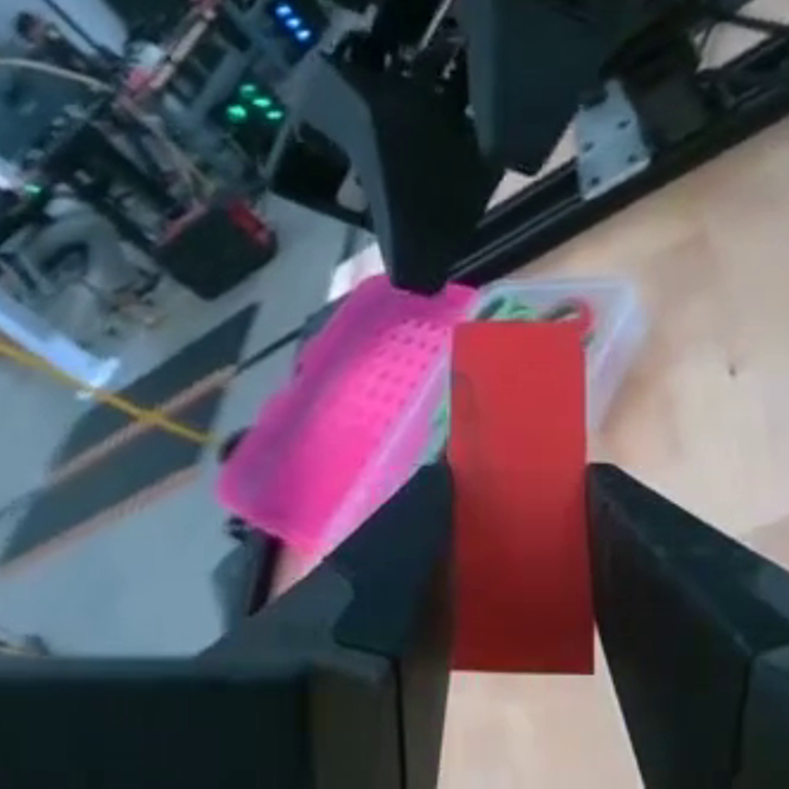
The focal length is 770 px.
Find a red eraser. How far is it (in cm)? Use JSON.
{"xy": [519, 360], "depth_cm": 11.4}
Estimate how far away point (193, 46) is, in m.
4.603
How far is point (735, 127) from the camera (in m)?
0.503
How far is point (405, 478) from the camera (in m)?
0.484
